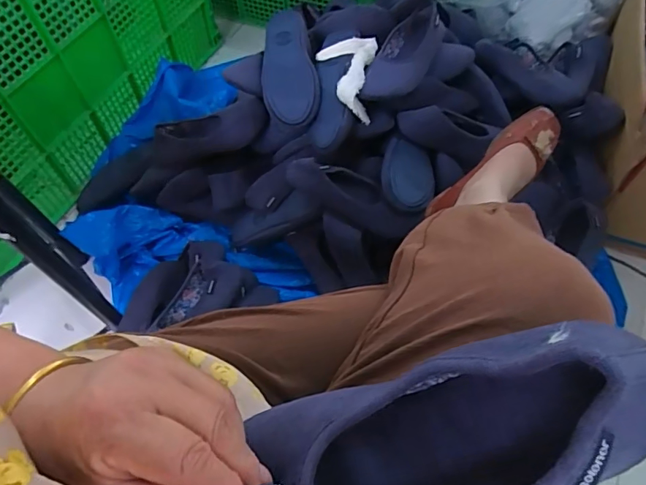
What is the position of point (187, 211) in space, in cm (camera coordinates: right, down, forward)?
(-30.3, -7.0, 99.9)

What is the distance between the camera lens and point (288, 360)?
35.5cm

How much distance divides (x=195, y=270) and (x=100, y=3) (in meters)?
0.619

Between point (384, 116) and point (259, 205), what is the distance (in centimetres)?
29.3

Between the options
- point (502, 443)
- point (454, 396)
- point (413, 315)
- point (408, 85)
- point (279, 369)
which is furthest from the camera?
point (408, 85)

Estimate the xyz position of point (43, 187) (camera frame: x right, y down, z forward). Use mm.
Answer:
(-625, -122, 991)

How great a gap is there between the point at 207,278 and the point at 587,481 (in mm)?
699

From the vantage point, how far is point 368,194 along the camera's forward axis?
818 millimetres

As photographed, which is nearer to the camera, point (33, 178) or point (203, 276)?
point (203, 276)

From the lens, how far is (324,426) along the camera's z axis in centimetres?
24.1

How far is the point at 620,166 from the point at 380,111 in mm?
435

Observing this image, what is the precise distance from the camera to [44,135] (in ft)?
3.071

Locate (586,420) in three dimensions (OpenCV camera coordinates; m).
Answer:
(0.101, 0.068, 0.175)

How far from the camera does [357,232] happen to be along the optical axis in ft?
2.695

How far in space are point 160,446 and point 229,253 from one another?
782 millimetres

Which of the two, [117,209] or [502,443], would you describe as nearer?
[502,443]

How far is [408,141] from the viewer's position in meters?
0.855

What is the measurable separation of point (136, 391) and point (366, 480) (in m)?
0.133

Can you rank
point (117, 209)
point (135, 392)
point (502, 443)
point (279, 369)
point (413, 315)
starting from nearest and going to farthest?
point (135, 392), point (502, 443), point (413, 315), point (279, 369), point (117, 209)

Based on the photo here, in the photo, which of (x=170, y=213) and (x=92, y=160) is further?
(x=92, y=160)

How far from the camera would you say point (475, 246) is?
33.3 cm

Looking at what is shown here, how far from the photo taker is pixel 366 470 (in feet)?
0.812

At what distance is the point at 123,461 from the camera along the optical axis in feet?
0.608
